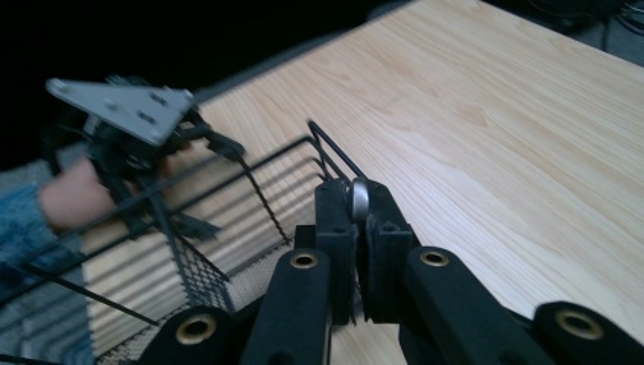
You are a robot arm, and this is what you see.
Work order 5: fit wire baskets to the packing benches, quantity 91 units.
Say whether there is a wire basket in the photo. Yes, there is.
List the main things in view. A black wire basket, a light wooden tabletop, black gripper fingers, a person's hand and sleeve, and a black device with a grey plate are in view.
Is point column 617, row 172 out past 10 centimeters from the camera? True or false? True
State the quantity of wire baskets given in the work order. The work order gives a quantity of 91 units.
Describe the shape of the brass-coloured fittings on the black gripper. They are round, like rings.
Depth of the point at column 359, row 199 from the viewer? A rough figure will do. About 9 centimeters
